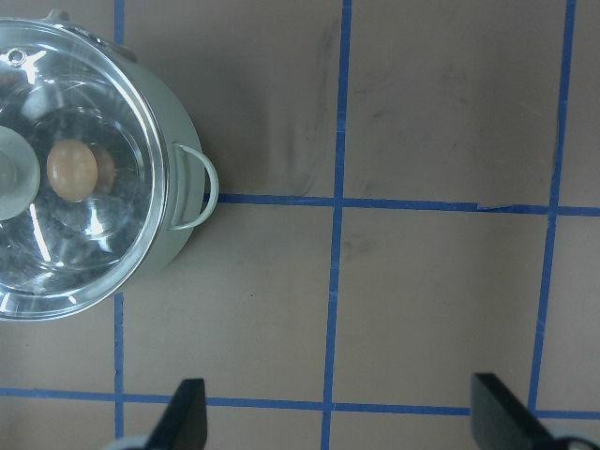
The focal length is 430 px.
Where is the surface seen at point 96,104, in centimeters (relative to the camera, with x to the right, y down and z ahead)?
(-19.4, -10.9, 40.1)

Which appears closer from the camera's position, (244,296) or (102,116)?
(102,116)

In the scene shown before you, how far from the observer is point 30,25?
0.33 meters

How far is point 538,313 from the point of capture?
487mm

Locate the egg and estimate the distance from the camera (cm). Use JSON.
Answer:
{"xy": [71, 170], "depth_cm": 39.5}

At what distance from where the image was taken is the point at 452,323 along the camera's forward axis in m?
0.49

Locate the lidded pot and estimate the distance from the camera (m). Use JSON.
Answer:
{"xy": [177, 220], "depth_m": 0.366}

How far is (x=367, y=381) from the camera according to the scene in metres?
0.50

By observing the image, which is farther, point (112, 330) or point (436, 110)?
point (112, 330)

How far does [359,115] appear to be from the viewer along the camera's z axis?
46.5 centimetres

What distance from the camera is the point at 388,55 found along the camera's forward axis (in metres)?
0.46

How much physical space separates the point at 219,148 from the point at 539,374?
1.453 ft

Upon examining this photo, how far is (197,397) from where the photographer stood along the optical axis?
133 millimetres

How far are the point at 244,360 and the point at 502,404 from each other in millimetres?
410

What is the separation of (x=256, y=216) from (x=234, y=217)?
0.078 feet

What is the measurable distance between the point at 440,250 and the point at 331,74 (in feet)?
0.74

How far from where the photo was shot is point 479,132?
0.47 metres

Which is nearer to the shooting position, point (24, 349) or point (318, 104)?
point (318, 104)

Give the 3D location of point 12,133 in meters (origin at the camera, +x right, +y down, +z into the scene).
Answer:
(-0.210, -0.064, 0.308)
